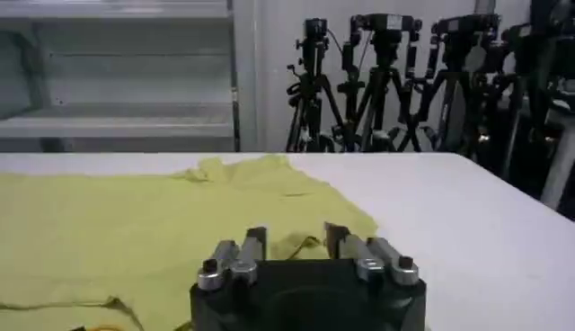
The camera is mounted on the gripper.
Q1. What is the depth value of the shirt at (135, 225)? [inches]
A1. 12.7 in

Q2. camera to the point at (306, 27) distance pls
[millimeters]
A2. 971 mm

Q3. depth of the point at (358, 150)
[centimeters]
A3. 112.8 cm

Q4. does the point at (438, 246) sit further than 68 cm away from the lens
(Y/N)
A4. N

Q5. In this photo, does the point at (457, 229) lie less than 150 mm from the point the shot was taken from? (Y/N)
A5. N

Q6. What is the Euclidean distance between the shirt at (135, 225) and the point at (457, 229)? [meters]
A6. 0.349 m

